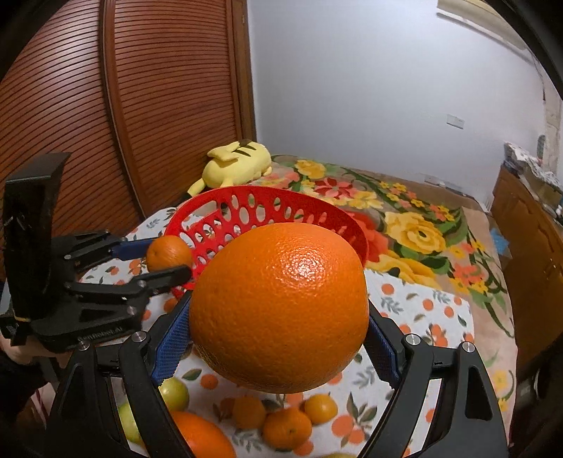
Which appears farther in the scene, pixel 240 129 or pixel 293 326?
pixel 240 129

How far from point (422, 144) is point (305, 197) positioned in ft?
6.032

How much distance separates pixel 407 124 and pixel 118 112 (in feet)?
6.522

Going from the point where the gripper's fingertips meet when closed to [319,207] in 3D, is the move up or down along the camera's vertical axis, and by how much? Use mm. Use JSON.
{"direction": "up", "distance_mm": 75}

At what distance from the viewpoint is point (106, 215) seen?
0.662 metres

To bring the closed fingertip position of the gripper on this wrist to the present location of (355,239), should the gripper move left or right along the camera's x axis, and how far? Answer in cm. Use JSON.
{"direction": "right", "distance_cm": 9.2}

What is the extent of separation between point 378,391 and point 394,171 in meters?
2.026

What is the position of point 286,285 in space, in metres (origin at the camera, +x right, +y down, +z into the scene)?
(0.004, 0.018, 0.075)

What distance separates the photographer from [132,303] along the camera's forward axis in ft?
0.385

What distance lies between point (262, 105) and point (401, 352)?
7.766ft

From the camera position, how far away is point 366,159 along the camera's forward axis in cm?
184.3

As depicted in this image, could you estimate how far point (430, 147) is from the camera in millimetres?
1442

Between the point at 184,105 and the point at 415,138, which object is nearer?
the point at 184,105

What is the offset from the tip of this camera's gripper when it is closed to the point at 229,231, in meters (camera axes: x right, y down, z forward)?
(-0.075, -0.039, 0.211)

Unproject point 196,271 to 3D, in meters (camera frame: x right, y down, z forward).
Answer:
(-0.106, 0.051, 0.273)

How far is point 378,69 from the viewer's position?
125.8 cm

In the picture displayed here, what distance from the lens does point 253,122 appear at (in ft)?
6.770

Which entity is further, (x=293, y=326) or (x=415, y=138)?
(x=415, y=138)

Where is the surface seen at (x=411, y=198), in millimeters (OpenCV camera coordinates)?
(737, -192, 1007)

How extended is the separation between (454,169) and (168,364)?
2.236 meters

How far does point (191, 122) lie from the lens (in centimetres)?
86.1

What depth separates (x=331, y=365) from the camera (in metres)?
0.074

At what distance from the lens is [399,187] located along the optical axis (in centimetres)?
108.9

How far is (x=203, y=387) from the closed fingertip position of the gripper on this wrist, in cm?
17.8

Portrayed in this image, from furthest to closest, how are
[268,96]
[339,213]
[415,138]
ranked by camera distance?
[268,96], [415,138], [339,213]

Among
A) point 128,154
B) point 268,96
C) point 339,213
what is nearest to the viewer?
point 339,213

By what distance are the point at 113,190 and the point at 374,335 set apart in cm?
92.3
